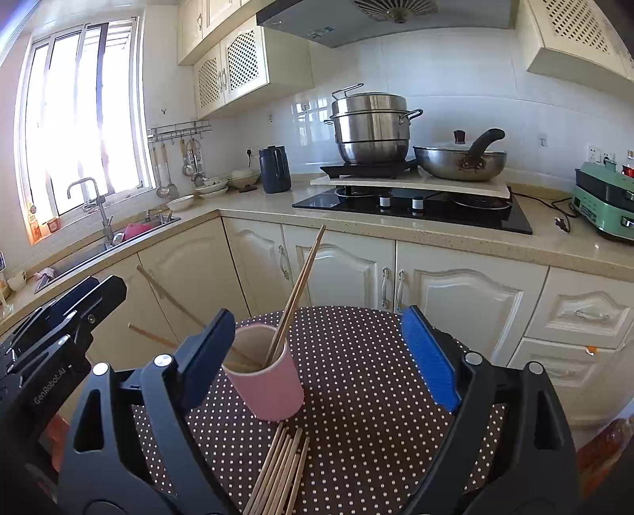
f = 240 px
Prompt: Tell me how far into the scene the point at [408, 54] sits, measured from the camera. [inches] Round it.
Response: 31 in from the camera.

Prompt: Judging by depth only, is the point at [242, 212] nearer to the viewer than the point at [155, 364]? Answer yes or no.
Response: No

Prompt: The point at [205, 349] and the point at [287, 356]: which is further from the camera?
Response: The point at [287, 356].

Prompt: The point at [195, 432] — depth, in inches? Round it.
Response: It's about 9 in away.

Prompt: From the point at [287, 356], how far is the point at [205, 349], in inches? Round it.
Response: Estimated: 7 in.

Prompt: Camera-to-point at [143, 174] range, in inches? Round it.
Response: Estimated at 48 in.

